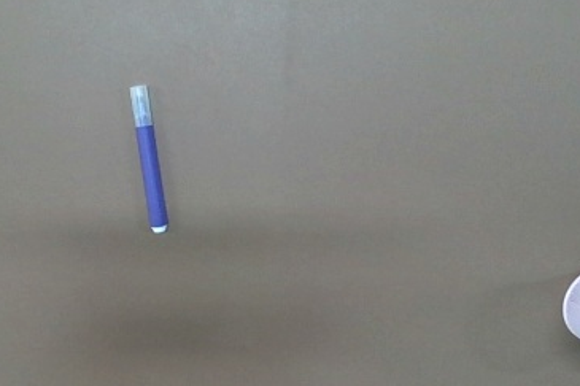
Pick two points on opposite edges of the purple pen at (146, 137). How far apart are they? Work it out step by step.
Actual size ≈ 12.9 cm
Opposite edges: (139, 85), (160, 232)
Apparent size = sqrt((160 - 139)^2 + (232 - 85)^2) = 148 px
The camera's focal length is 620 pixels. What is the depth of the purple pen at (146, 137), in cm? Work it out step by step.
Depth = focal length * actual size / apparent size = 620 * 12.9 / 148 = 54.0 cm
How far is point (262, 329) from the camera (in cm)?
59.3
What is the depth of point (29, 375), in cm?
61.7
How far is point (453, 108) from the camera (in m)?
0.529
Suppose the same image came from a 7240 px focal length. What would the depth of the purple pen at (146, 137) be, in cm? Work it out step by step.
Depth = focal length * actual size / apparent size = 7240 * 12.9 / 148 = 631.1 cm
